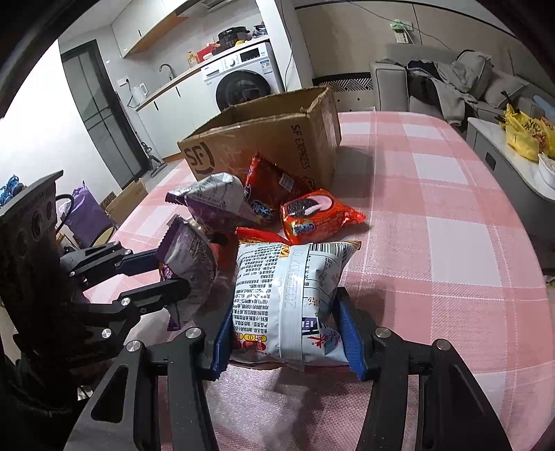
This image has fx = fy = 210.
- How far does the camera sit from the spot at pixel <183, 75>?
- 149.2 cm
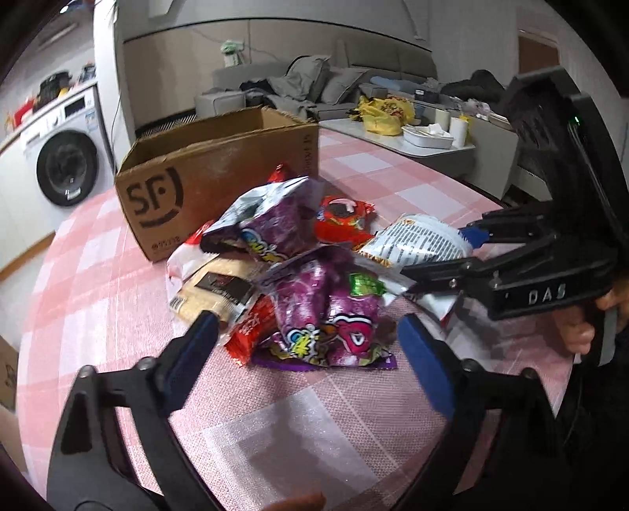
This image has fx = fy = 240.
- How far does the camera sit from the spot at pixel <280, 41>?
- 181.7 cm
